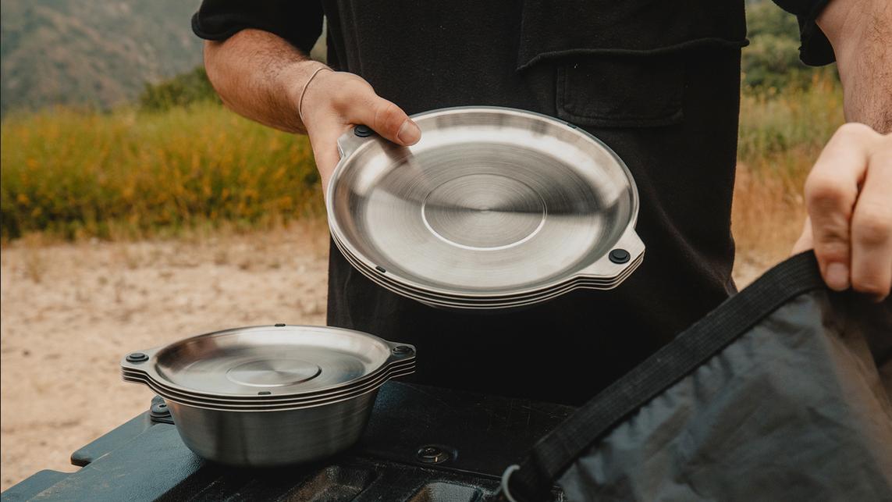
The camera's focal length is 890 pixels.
1. depth from camera for the point at column 401, row 38
Report lengths in millimetres. Roughly is fine.
Around 807 mm.
2. depth from camera for the shirt pocket located at column 621, row 91
Report lengths in millimetres. Roughly is fine.
Around 776 mm.
3. depth from camera for the silver bracelet located at column 305, row 90
Report lengths in millimetres. Roughly is fine.
Around 797 mm.
